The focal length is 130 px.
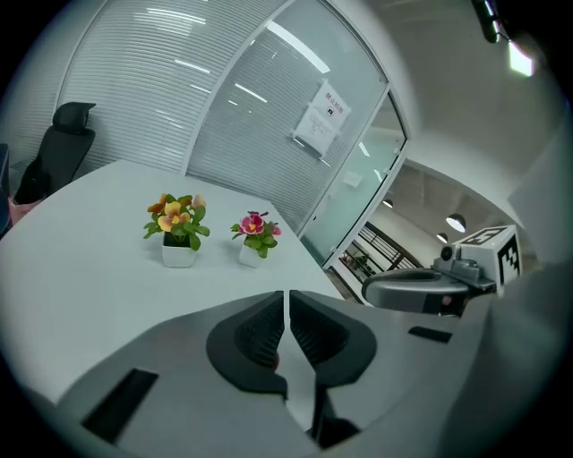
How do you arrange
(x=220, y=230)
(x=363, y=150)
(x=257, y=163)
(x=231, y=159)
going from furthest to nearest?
(x=363, y=150) → (x=257, y=163) → (x=231, y=159) → (x=220, y=230)

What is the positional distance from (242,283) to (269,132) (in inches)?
33.00

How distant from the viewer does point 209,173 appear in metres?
0.720

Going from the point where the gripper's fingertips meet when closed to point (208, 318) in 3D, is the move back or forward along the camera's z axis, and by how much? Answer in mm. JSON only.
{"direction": "back", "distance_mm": 53}

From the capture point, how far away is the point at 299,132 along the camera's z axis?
79.5cm

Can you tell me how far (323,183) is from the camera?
1156 millimetres

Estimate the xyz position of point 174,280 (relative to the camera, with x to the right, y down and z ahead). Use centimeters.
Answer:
(-22.1, 10.7, 21.3)

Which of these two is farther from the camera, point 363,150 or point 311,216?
point 363,150

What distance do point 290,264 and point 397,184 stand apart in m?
4.080

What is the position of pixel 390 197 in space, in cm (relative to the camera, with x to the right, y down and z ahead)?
(285.2, -79.7, 308.3)

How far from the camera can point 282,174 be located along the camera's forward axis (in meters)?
0.940

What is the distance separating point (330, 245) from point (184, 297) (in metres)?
2.088

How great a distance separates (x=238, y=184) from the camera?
83.8 cm

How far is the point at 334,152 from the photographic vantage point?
3.295 feet

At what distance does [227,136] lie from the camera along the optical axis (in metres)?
0.649

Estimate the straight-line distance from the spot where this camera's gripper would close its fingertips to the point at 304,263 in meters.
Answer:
0.414

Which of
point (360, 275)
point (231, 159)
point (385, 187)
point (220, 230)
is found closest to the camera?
point (220, 230)

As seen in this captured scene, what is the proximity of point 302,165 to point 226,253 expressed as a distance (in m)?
0.861

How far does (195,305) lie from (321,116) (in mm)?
1158

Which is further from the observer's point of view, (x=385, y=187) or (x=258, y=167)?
(x=385, y=187)

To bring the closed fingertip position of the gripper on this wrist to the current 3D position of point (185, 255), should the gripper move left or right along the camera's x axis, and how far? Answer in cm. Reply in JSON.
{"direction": "left", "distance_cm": 20.4}

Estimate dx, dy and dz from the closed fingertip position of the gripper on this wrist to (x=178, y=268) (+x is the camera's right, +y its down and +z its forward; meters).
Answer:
(-0.237, 0.038, 0.129)

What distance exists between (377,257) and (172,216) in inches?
105.86

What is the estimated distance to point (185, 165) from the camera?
2.010 ft

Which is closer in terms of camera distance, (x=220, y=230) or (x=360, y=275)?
(x=220, y=230)

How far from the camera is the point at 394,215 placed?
3.019 meters

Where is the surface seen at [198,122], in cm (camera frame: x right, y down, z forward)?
(-45.1, -54.2, 52.1)
